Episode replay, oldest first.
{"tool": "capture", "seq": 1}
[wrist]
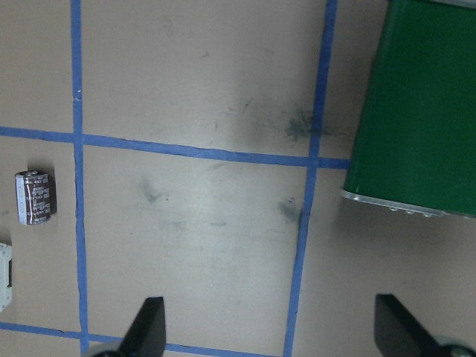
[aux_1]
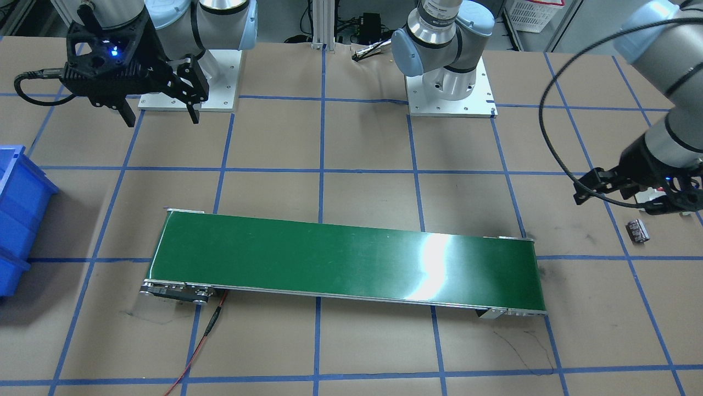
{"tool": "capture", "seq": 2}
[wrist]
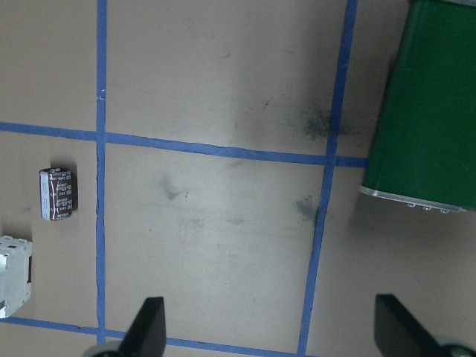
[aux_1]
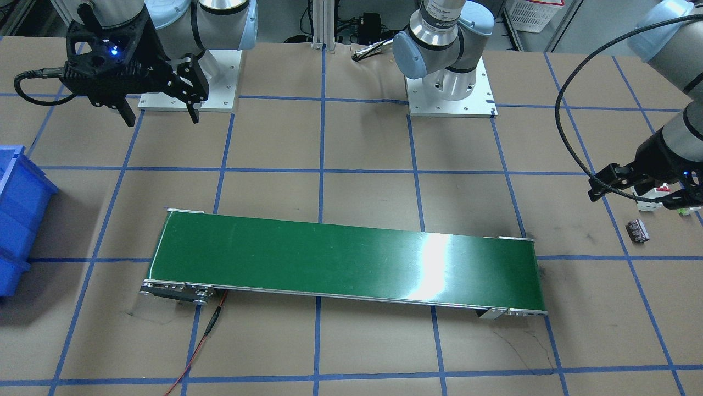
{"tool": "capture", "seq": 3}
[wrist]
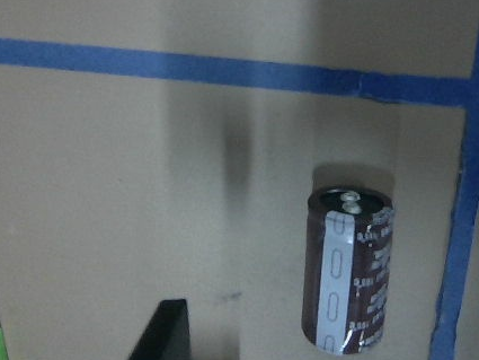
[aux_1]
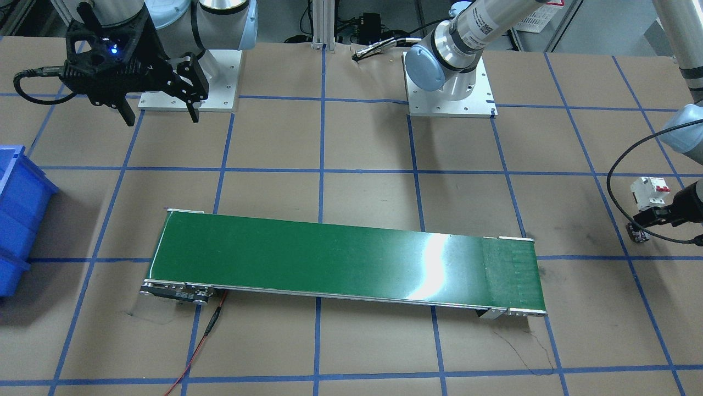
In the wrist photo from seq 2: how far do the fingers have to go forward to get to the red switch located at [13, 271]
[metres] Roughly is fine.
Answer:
approx. 0.21 m
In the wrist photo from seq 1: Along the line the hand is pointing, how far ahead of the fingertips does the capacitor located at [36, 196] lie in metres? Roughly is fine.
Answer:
approx. 0.19 m
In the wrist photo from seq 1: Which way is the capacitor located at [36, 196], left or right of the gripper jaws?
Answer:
left
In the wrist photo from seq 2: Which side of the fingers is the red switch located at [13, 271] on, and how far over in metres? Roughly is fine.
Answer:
left 0.26 m
